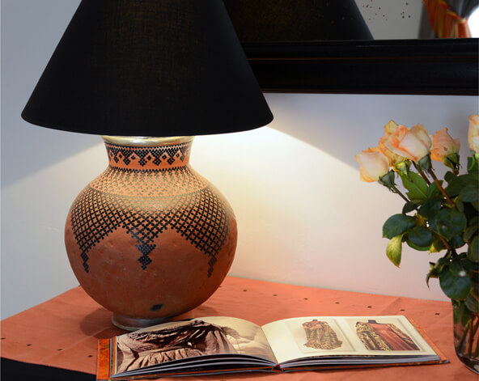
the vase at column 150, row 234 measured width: 0.31 m
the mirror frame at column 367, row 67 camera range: 1.61 m
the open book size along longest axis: 0.54 m
